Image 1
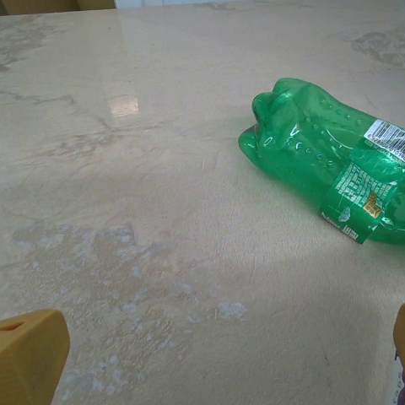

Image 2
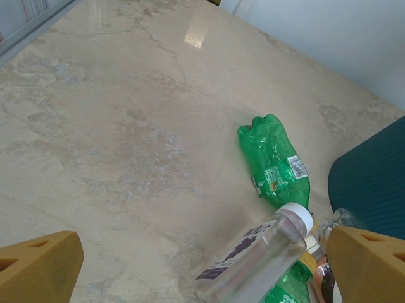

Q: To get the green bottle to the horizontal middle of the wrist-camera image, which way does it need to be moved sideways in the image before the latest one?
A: Left.
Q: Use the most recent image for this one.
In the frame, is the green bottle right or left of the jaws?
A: Right.
